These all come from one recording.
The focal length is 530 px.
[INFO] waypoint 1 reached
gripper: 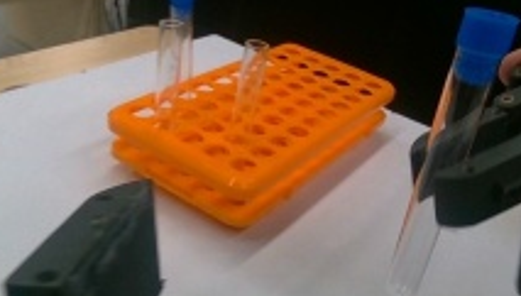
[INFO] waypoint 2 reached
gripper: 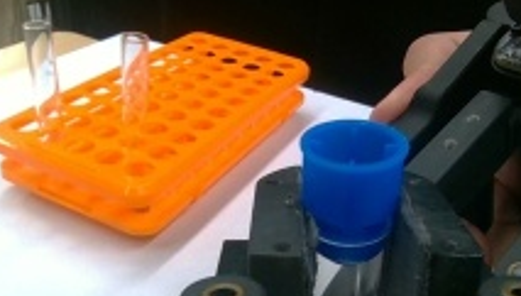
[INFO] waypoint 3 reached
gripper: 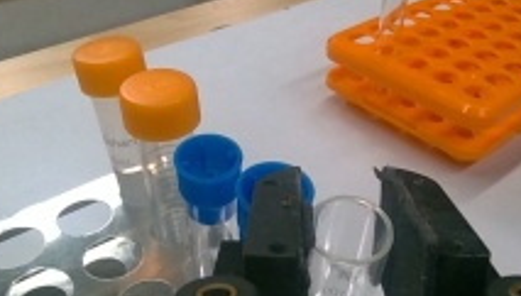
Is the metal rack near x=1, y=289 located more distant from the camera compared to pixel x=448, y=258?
yep
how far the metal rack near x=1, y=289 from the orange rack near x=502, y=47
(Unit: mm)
332
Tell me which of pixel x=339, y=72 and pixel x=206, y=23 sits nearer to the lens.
pixel x=339, y=72
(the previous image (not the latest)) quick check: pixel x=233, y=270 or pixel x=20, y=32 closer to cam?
pixel x=233, y=270
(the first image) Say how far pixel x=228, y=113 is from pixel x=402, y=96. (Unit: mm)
856
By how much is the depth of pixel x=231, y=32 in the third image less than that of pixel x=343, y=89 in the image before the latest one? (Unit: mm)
696
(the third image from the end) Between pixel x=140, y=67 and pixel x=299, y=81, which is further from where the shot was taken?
pixel x=140, y=67
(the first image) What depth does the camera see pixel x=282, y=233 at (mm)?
364
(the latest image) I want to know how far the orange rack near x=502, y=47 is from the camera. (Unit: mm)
358
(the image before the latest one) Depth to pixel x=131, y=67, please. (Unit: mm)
318
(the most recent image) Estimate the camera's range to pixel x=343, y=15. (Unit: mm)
515
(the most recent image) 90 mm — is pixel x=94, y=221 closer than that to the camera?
nope
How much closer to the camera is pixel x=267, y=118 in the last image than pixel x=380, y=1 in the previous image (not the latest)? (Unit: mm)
695
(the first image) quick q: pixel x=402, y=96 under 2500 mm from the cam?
yep
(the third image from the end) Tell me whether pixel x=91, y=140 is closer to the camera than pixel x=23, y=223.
nope
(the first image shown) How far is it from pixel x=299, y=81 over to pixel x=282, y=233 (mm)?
157
